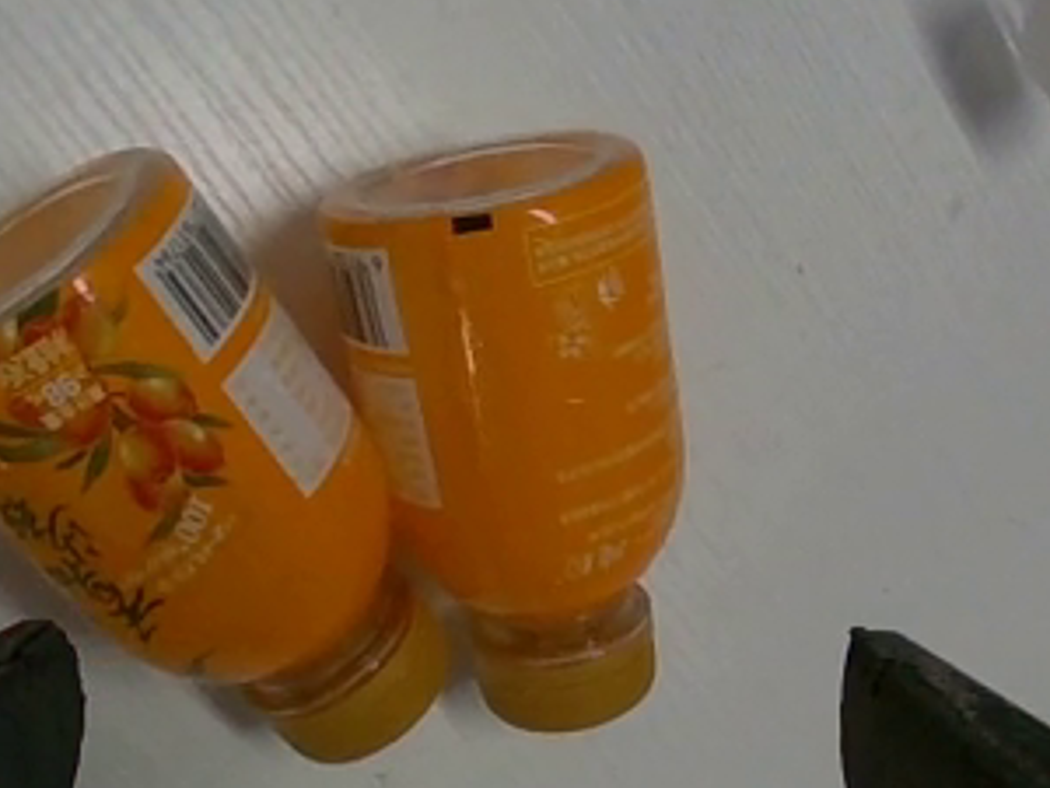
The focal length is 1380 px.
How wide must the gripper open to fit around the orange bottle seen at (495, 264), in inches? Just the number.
2.2
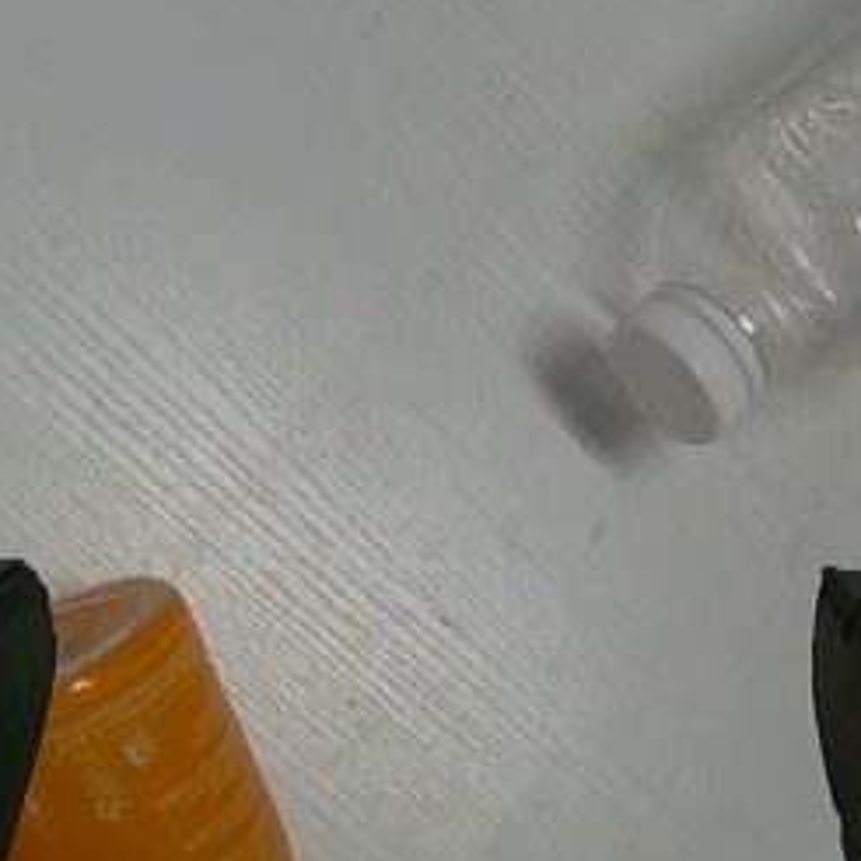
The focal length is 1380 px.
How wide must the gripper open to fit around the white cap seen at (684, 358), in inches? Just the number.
1.4
